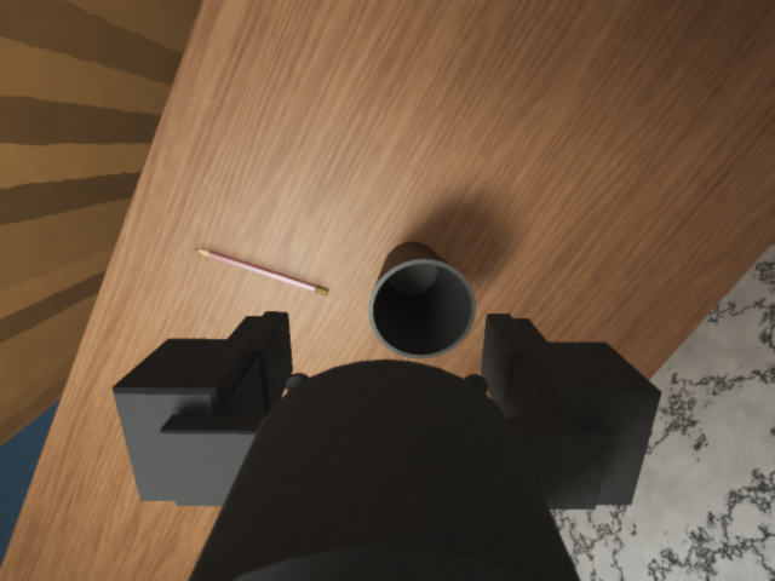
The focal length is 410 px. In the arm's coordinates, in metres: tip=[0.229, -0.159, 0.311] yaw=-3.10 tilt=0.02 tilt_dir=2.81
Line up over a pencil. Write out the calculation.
Pencil: at (264, 271)
Where the gripper would land: (382, 223)
Error right in the picture ≈ -0.104 m
Error up in the picture ≈ -0.042 m
Picture right, in the arm's axes = (cos(yaw), sin(yaw)) = (cos(-3.10), sin(-3.10)) = (-0.999, -0.042)
Picture up, in the arm's axes = (-sin(yaw), cos(yaw)) = (0.042, -0.999)
Move = error right · picture right + error up · picture up = -0.104 · (-0.999, -0.042) + (-0.042) · (0.042, -0.999) = (0.102, 0.046) m
Target = tip + move = (0.229, -0.159) + (0.102, 0.046) = (0.331, -0.113) m
Length of the move = √(0.102² + 0.046²) = 0.112 m
Lined up before moving (within 0.02 m)? 0.112 ≥ 0.02, so no
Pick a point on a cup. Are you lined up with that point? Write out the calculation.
Cup: at (420, 303)
Where the gripper would land: (382, 223)
Error right in the picture ≈ 0.034 m
Error up in the picture ≈ -0.065 m
Picture right, in the arm's axes = (cos(yaw), sin(yaw)) = (cos(-3.10), sin(-3.10)) = (-0.999, -0.042)
Picture up, in the arm's axes = (-sin(yaw), cos(yaw)) = (0.042, -0.999)
Move = error right · picture right + error up · picture up = 0.034 · (-0.999, -0.042) + (-0.065) · (0.042, -0.999) = (-0.037, 0.064) m
Target = tip + move = (0.229, -0.159) + (-0.037, 0.064) = (0.192, -0.095) m
Length of the move = √((-0.037)² + 0.064²) = 0.074 m
Lined up (within 0.02 m)? 0.074 ≥ 0.02, so no
